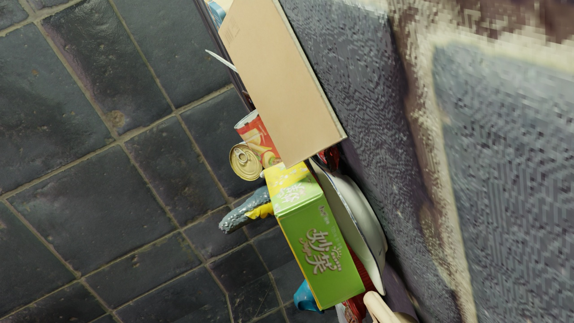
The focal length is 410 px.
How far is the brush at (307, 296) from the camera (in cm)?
78.6
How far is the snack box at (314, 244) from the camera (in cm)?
61.7
